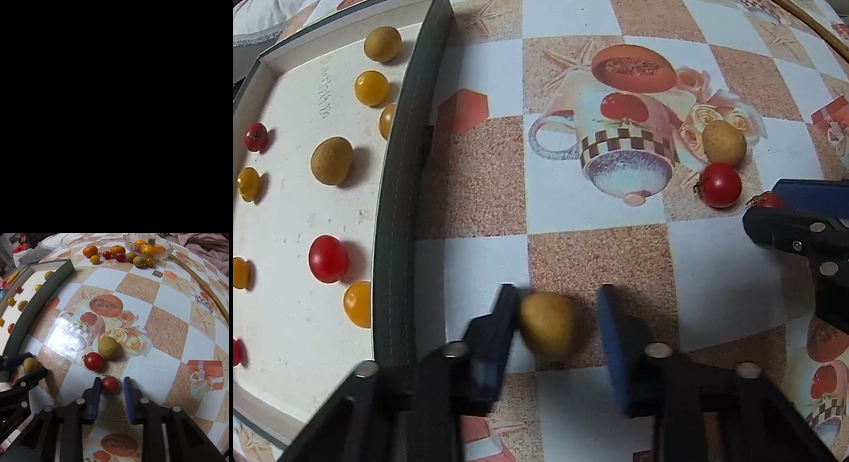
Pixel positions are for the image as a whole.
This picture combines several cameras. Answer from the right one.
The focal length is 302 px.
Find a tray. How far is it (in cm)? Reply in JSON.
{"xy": [398, 194], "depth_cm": 11.8}
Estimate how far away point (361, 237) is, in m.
0.129
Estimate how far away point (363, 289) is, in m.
0.107
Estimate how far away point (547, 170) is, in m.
0.144
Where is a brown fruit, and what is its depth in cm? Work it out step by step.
Pixel: (547, 323)
Opposite edges: (521, 325), (577, 325)
Size in the image = 577 − 521 = 56 px
Actual size ≈ 2.0 cm
Distance from the camera = focal length × actual size ÷ size in the image = 302 × 2.0 ÷ 56 = 10.8 cm
